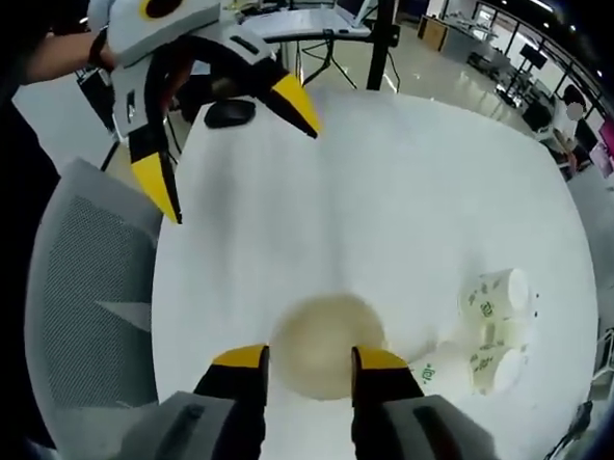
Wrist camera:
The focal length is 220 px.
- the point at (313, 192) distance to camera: 28 centimetres
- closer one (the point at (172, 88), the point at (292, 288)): The point at (172, 88)
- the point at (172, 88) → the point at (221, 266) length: 19 centimetres
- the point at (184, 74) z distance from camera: 12 centimetres
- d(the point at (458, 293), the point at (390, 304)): 10 centimetres
